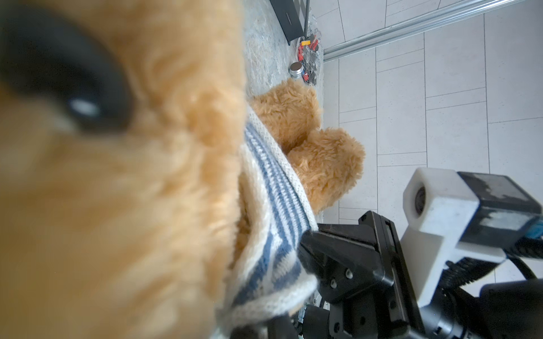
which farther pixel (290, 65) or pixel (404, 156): pixel (404, 156)
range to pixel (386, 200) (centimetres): 64.0
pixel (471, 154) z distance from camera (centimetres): 54.3
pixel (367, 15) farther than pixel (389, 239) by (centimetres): 43.7
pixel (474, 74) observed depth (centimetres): 54.8
